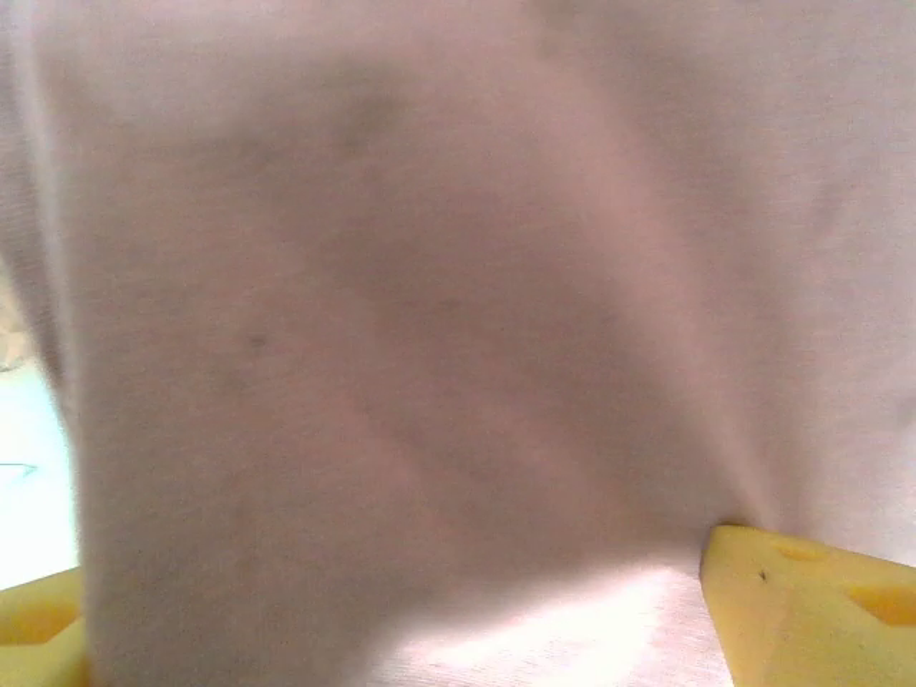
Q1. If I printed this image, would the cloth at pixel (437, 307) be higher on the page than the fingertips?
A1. Yes.

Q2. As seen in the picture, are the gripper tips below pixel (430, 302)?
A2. Yes.

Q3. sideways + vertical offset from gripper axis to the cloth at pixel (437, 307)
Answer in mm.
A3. Left: 5 mm, then up: 41 mm.

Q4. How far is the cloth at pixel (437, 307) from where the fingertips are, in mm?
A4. Roughly 42 mm.

